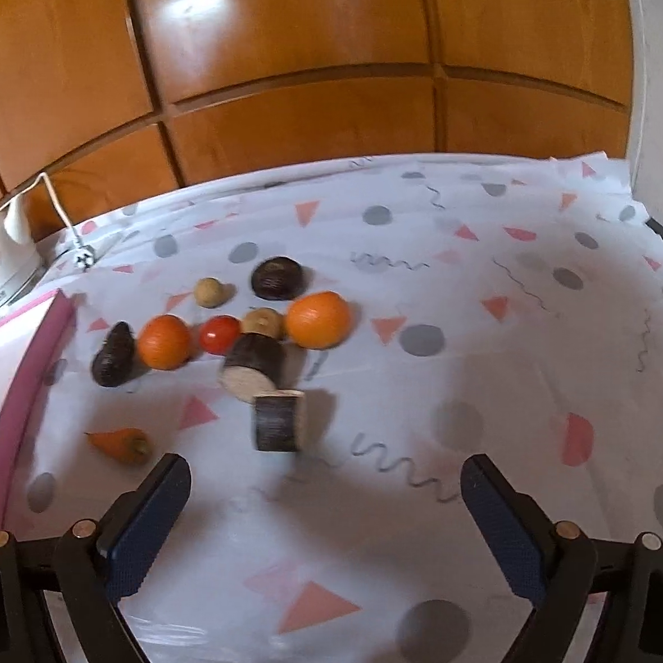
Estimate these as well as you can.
### If the dark round fruit @ column 277, row 278 were picked up and set down at the large dark fruit @ column 112, row 364, which way would it have moved across the image: left or right? Format: JSON
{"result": "left"}

### Find the large dark fruit @ column 112, row 364 in the image. Is the red tomato @ column 218, row 334 to the right or left of it? Format: JSON
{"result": "right"}

### Is the dark round fruit @ column 277, row 278 too big across to fit between gripper fingers set to 8.8 cm? Format: JSON
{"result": false}

